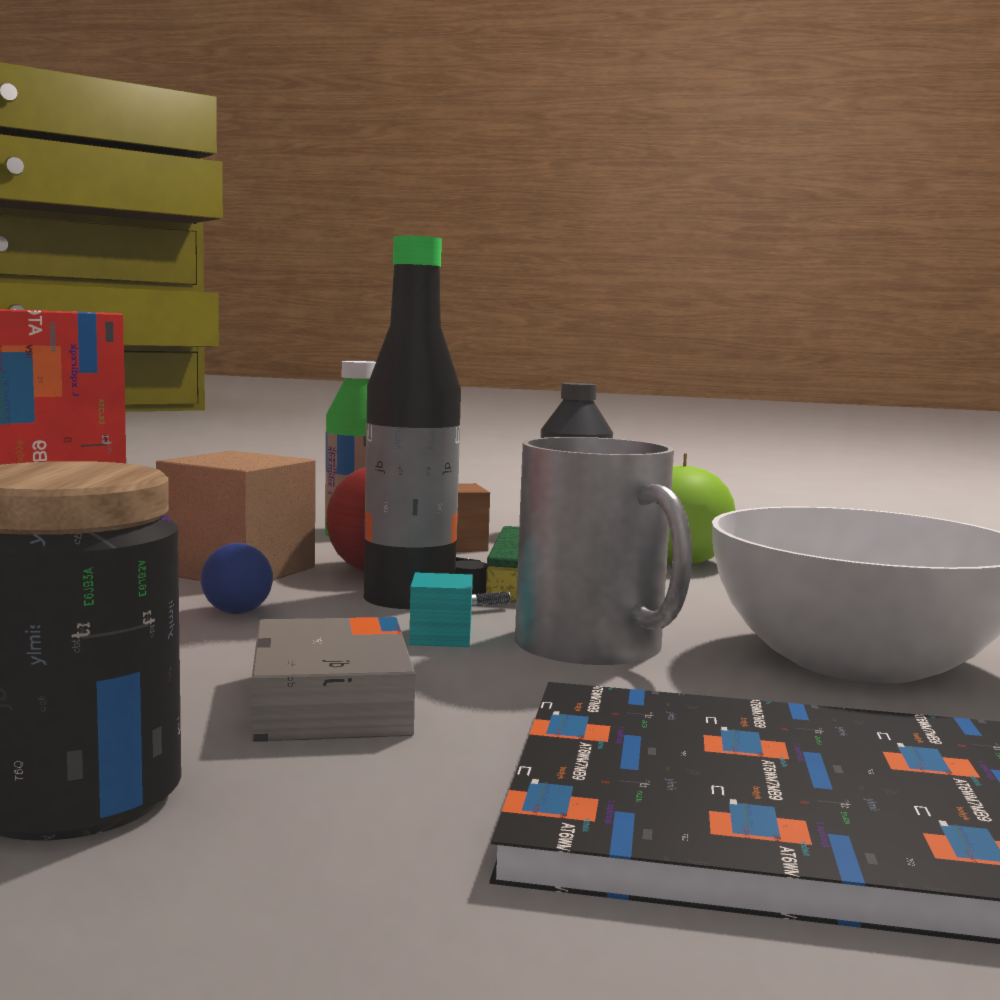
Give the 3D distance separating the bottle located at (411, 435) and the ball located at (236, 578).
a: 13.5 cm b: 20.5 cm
a
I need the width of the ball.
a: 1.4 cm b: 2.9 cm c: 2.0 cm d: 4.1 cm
d
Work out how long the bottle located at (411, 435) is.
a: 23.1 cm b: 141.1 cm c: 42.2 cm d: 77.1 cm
a
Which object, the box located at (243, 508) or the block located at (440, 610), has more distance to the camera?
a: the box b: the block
a
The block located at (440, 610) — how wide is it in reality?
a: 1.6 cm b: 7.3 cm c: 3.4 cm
c
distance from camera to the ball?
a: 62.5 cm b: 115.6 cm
a
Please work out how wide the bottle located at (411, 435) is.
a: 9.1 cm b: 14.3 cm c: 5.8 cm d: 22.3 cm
c
